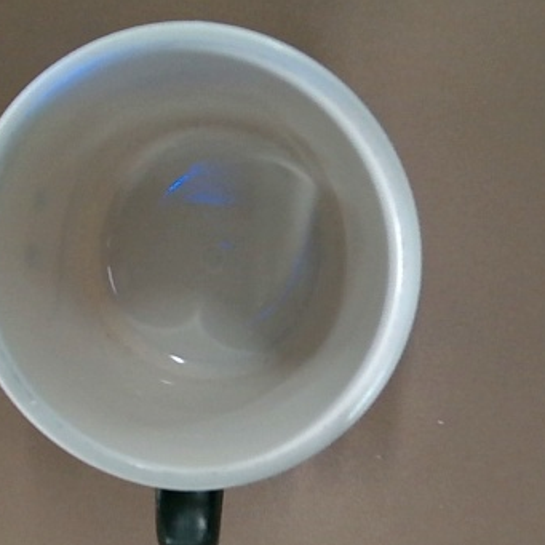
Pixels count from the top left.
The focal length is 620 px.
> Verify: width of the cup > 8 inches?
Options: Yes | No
No
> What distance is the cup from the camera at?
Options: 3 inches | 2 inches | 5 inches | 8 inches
8 inches
